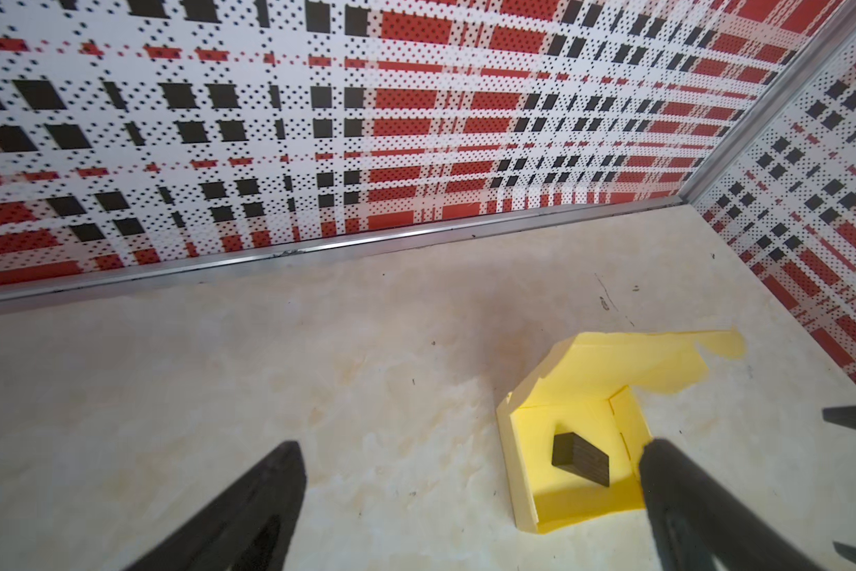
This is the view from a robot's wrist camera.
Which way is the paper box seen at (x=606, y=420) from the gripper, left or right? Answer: Pretty sure it's right.
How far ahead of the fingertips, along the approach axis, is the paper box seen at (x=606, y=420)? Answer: 0.224 metres in the pointing direction.
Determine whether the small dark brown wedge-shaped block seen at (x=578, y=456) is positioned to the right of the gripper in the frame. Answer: Yes.
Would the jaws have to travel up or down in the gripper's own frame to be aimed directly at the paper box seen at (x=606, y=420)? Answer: In the gripper's frame, the vertical direction toward the paper box seen at (x=606, y=420) is down.
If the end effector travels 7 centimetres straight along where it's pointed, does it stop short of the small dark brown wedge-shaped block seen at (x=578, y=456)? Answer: Yes.
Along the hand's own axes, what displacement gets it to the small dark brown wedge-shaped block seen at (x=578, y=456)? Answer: Move the gripper 0.109 metres right, 0.235 metres down and 0.171 metres forward.
